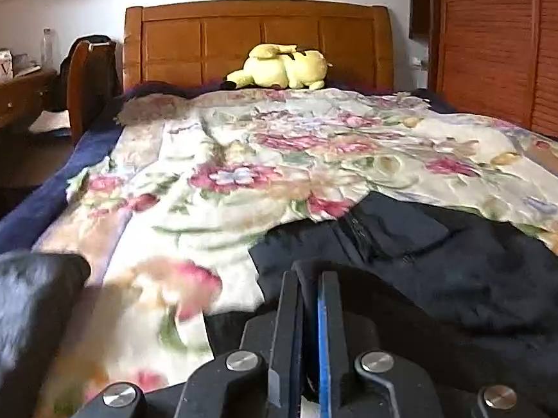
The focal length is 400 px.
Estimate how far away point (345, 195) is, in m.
0.759
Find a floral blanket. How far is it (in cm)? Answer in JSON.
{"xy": [165, 221], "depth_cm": 63.6}
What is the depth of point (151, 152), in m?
1.033
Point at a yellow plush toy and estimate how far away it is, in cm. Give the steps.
Location: (287, 67)
Edges: (244, 65), (327, 67)
Size in the image = sqrt((327 - 244)^2 + (67 - 65)^2) = 83 px
Physical size ≈ 36.0 cm
Depth = focal length * physical size / size in the image = 400 * 36.0 / 83 = 173.5 cm
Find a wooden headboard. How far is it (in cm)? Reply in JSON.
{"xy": [187, 44], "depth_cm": 175.0}
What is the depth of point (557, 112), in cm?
111.1
